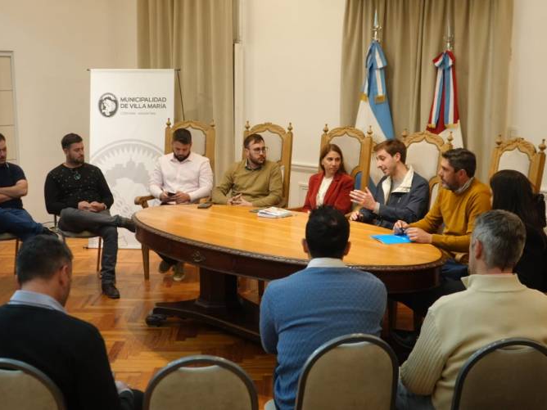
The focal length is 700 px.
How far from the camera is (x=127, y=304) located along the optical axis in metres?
5.01

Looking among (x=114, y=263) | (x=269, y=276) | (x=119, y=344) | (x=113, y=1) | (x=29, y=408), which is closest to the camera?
(x=29, y=408)

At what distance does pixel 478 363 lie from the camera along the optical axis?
2163 millimetres

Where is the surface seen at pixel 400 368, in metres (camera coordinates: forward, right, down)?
(2.49, 0.45, 0.58)

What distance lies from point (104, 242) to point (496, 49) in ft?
10.9

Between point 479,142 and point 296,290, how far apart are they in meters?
3.58

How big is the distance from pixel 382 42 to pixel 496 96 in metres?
1.17

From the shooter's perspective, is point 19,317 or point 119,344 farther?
point 119,344

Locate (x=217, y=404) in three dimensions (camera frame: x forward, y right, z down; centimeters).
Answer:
(204, -16, 58)

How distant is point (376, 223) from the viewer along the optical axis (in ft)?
16.3

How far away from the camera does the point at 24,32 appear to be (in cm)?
731

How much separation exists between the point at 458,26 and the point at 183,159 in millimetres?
2450

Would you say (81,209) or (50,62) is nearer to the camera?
(81,209)

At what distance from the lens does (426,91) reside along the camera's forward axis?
5723 mm

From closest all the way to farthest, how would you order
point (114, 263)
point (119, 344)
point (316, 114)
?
point (119, 344)
point (114, 263)
point (316, 114)

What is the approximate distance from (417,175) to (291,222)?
38.9 inches

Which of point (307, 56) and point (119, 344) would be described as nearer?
point (119, 344)

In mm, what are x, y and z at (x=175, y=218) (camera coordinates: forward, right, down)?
(4539, -634, 90)

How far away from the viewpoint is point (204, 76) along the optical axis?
286 inches

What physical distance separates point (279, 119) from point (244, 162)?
51.4 inches

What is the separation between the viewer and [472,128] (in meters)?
5.49

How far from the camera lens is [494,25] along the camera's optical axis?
533cm

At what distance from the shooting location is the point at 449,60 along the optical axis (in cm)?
555
